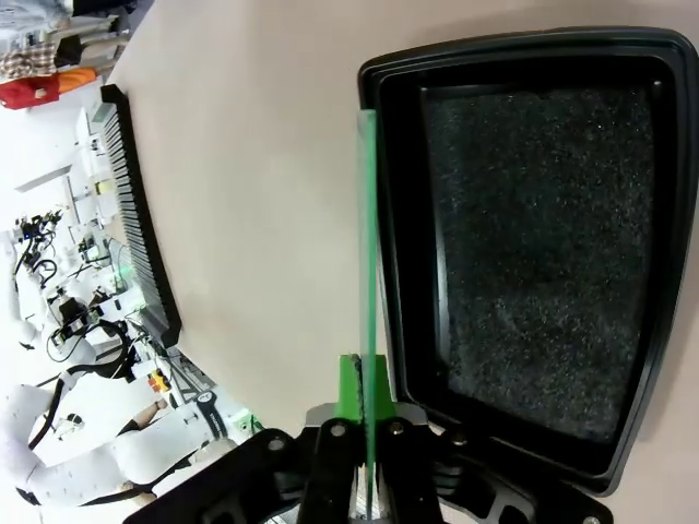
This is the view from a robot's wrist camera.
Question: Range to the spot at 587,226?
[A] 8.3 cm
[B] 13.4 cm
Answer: B

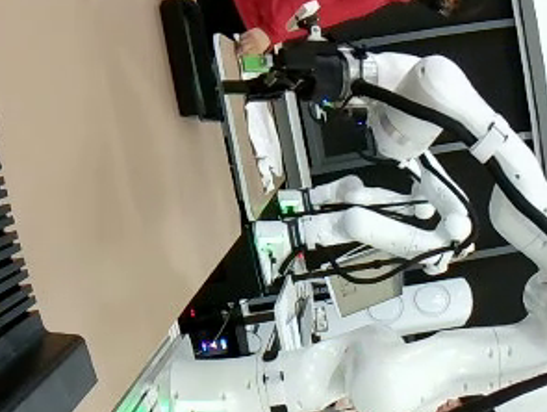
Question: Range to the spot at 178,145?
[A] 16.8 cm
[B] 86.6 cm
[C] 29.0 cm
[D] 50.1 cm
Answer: B

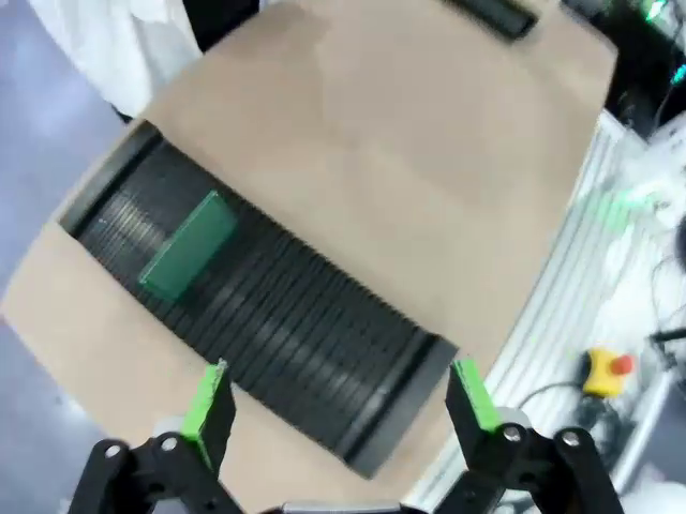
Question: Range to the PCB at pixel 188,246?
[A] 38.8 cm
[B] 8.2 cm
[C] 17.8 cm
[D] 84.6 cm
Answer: A

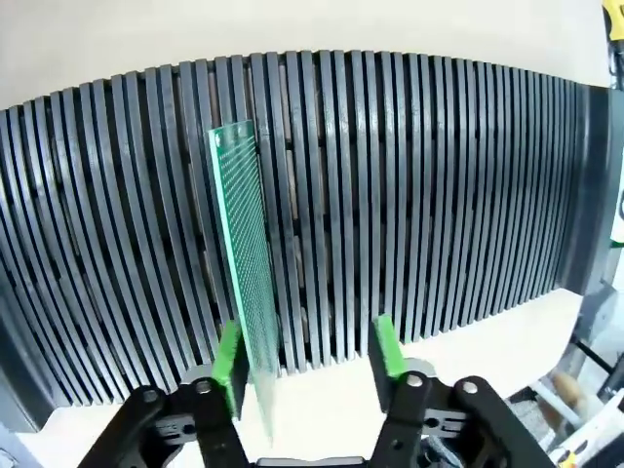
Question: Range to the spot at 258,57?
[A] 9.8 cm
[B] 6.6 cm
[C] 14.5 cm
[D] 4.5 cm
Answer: C

